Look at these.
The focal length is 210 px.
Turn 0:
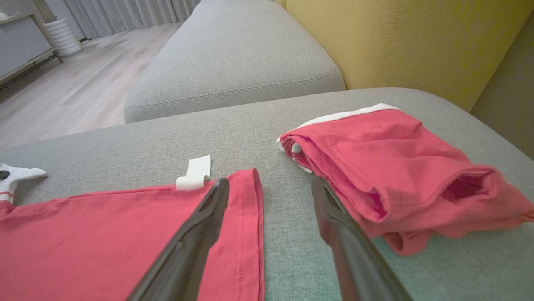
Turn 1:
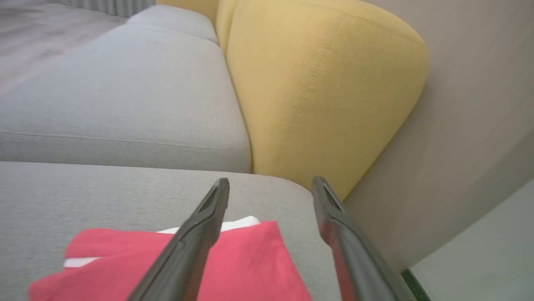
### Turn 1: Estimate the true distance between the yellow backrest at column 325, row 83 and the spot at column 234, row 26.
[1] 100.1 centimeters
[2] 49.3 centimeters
1

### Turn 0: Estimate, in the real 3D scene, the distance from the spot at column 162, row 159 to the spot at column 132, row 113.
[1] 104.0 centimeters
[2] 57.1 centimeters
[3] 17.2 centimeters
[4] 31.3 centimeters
4

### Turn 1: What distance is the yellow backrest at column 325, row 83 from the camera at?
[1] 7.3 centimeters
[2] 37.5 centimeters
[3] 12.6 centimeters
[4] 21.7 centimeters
2

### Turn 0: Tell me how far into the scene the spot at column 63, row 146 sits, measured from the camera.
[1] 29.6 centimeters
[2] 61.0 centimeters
1

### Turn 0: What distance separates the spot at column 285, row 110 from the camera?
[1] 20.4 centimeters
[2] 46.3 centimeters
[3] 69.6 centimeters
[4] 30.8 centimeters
4

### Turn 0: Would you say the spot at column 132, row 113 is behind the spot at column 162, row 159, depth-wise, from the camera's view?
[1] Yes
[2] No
1

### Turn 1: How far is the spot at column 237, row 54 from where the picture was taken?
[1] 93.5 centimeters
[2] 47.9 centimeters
1

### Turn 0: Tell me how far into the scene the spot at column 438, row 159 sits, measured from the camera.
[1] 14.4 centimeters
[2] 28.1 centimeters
1

